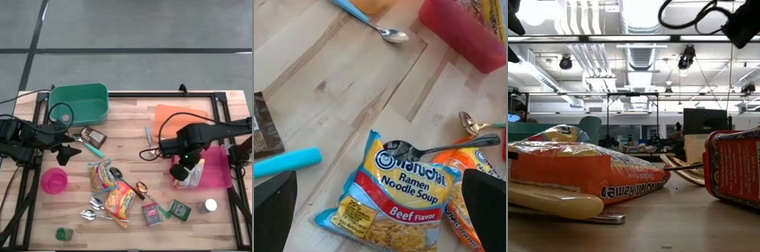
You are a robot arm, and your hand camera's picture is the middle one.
The depth at the beef ramen packet near (400, 199) is 11.0 inches.
The 3D distance between the beef ramen packet near (400, 199) and point (334, 9) comes to 11.8 inches.
Seen from the camera, point (384, 135) lies at a depth of 14.5 inches.
In this image, the depth of point (349, 85) is roughly 14.7 inches.
From the camera, point (334, 9) is more distant than point (282, 183) by 12.9 inches.
